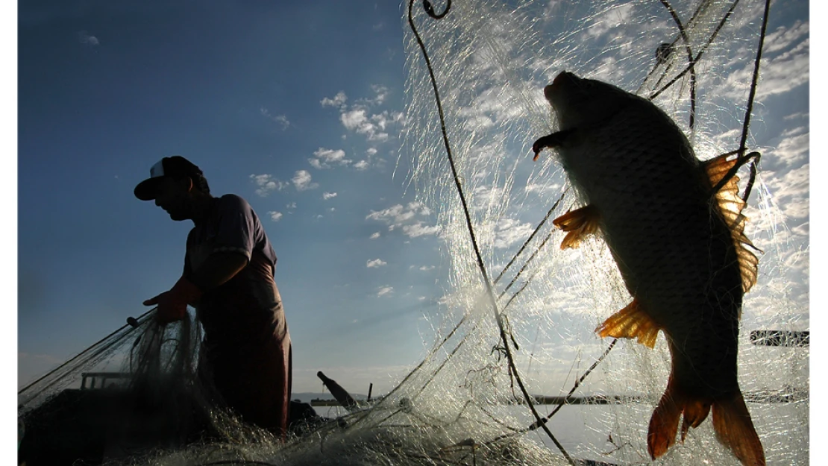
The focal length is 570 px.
camera-nearest of the fishing glove @ x=174, y=301 and the fisherman's baseball cap @ x=164, y=171 = the fishing glove
the fishing glove @ x=174, y=301 physical width = 0.3ft
the fisherman's baseball cap @ x=164, y=171 tip-to-tip length = 0.9ft
direct distance the fisherman's baseball cap @ x=164, y=171–the fishing glove @ x=174, y=301 = 2.1ft
